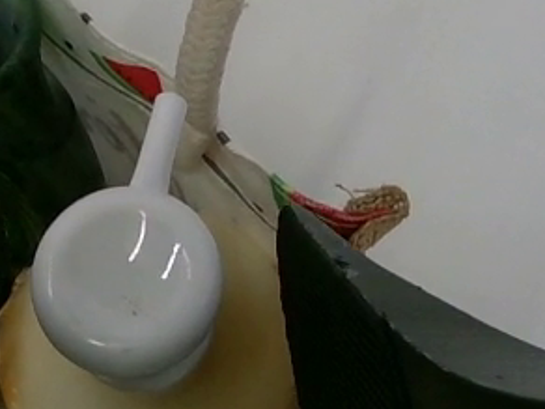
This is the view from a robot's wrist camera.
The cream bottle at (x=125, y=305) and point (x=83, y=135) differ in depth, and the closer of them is the cream bottle at (x=125, y=305).
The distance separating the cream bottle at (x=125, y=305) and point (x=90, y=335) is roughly 0.007 meters.
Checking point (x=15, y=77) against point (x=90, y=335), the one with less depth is point (x=90, y=335).
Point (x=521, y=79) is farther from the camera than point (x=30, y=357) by 0.185 meters.
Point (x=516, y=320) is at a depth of 0.316 meters.
